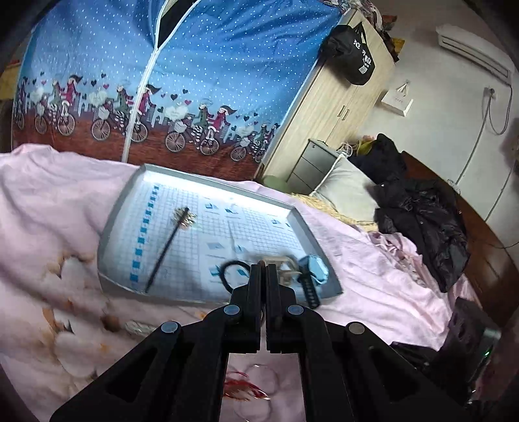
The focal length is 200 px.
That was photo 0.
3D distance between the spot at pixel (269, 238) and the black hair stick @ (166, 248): 0.194m
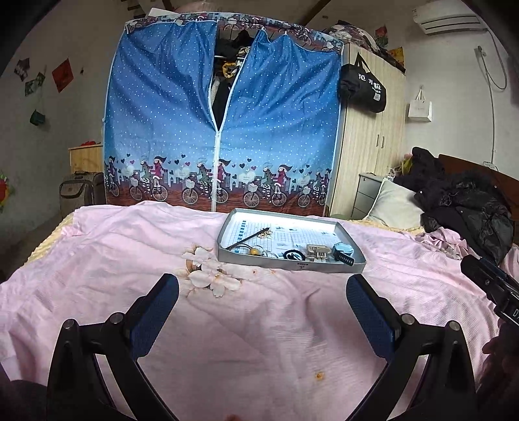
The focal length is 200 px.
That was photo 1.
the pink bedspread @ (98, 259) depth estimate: 0.286m
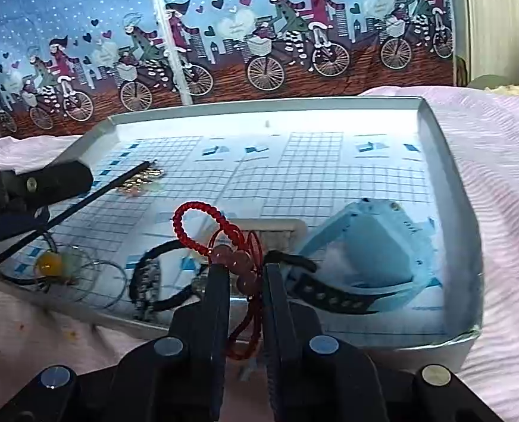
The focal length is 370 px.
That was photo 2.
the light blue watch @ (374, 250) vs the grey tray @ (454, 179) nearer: the light blue watch
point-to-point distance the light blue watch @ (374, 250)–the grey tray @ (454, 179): 0.089m
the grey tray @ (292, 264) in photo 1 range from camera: 0.412m
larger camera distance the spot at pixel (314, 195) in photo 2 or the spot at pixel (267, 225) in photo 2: the spot at pixel (314, 195) in photo 2
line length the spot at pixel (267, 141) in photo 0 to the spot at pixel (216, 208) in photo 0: 0.868m
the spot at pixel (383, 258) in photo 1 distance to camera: 0.478m
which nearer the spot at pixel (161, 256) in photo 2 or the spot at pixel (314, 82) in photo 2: the spot at pixel (161, 256) in photo 2
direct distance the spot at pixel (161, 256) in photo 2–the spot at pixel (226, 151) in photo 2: 0.141m
